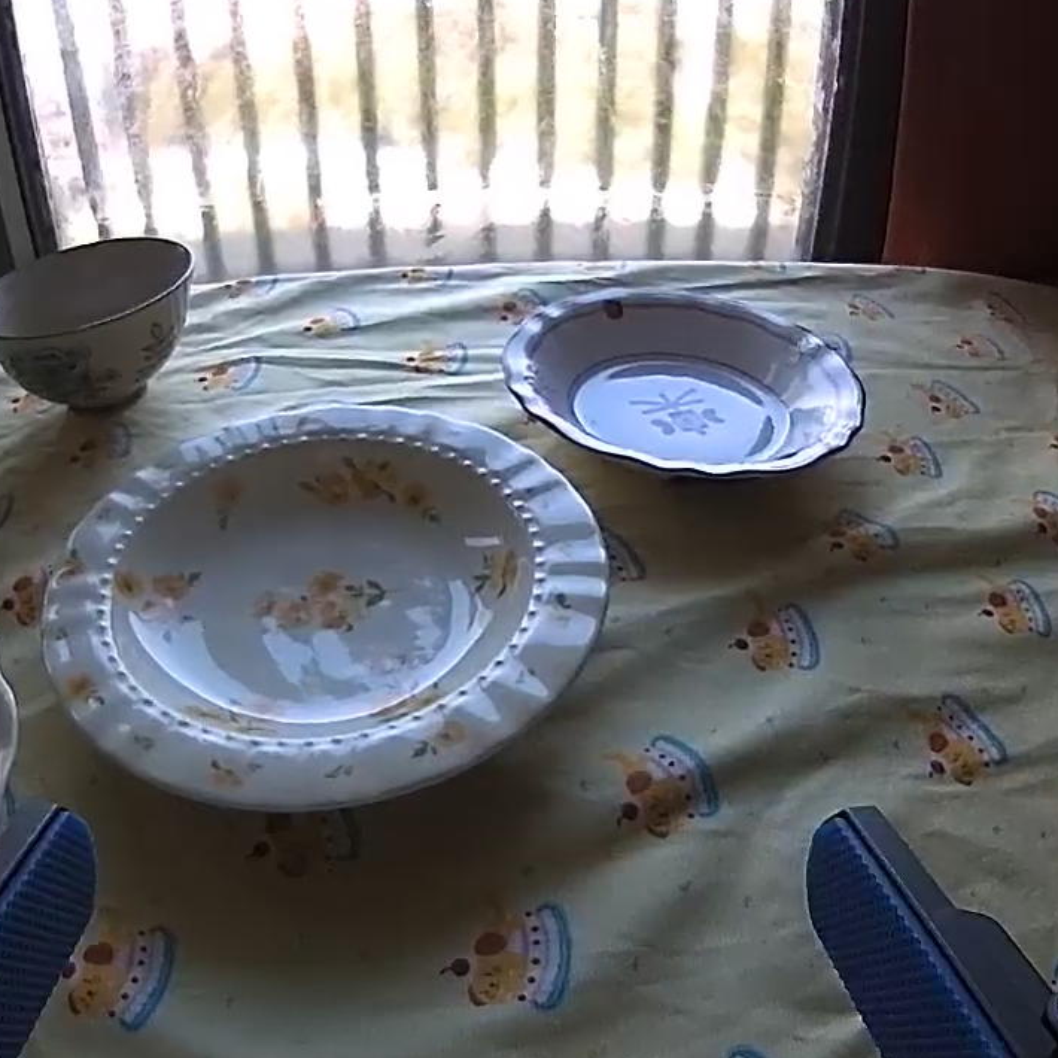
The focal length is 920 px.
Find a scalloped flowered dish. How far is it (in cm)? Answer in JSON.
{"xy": [327, 604], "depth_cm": 35.2}
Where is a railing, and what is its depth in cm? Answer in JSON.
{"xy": [575, 119], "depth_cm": 73.0}
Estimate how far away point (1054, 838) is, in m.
0.26
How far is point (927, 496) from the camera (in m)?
0.40
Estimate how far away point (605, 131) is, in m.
0.74
